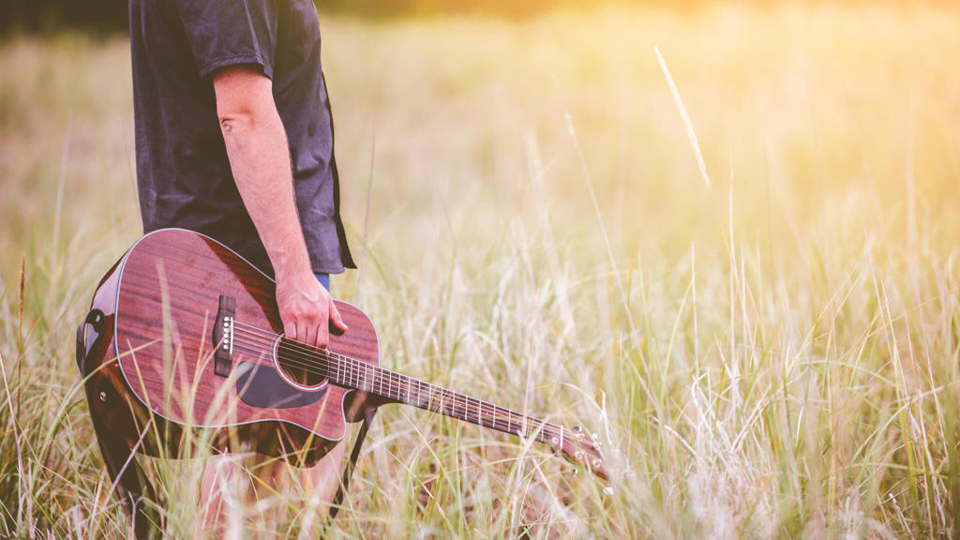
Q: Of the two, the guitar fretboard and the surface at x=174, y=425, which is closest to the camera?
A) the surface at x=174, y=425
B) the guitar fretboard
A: A) the surface at x=174, y=425
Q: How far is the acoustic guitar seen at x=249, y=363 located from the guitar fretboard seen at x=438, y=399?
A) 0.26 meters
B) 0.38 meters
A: B) 0.38 meters
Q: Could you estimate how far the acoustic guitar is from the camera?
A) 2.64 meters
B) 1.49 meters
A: B) 1.49 meters
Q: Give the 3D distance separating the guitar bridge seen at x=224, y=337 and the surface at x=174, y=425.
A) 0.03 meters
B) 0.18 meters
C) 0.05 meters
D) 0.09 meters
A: B) 0.18 meters
